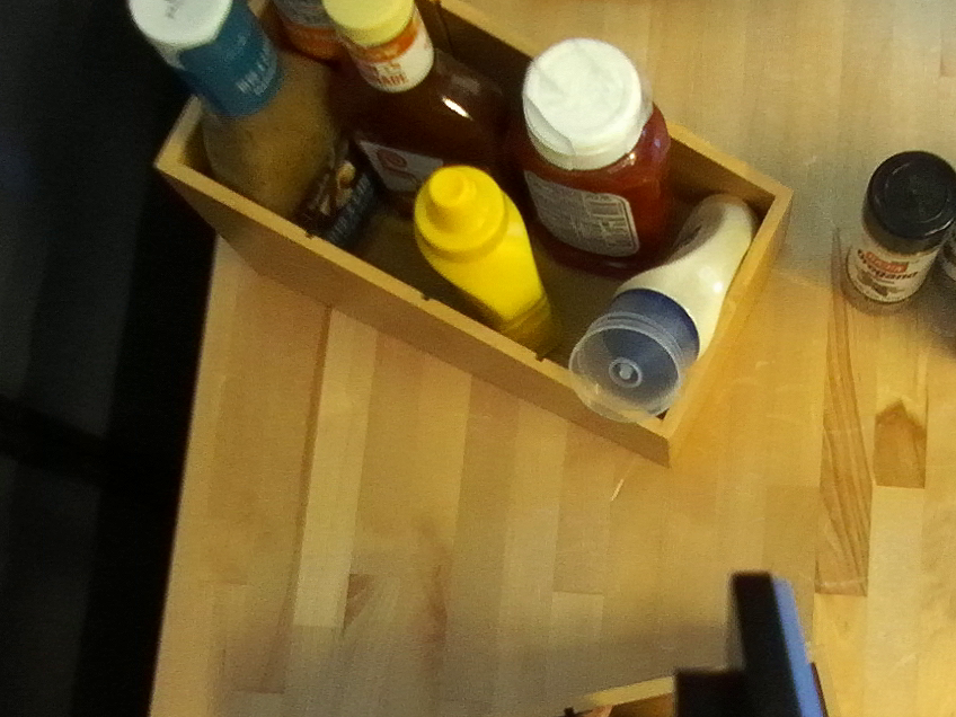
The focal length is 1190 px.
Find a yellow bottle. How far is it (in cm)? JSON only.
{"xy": [474, 241], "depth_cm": 52.3}
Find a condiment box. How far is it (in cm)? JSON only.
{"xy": [377, 284], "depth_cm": 57.2}
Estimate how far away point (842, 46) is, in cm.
68.4
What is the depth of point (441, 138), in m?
0.548
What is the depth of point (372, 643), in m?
0.643
